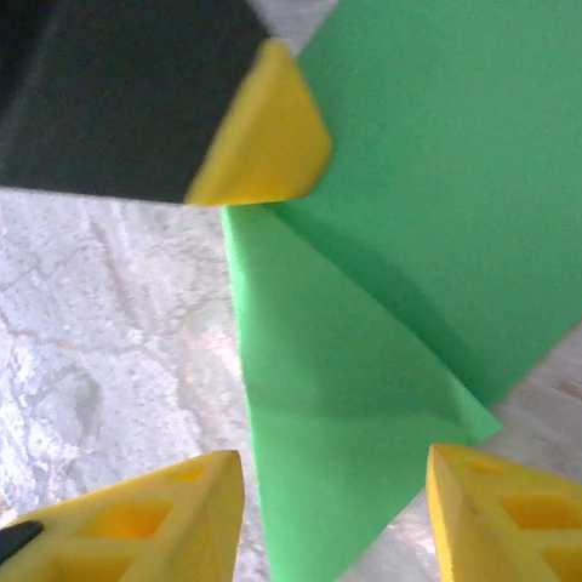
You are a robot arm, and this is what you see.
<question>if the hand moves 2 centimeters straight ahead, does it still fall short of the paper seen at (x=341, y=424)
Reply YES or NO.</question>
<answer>YES</answer>
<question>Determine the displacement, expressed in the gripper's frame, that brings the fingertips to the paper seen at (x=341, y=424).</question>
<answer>right 0.2 centimeters, down 2.0 centimeters, forward 3.6 centimeters</answer>
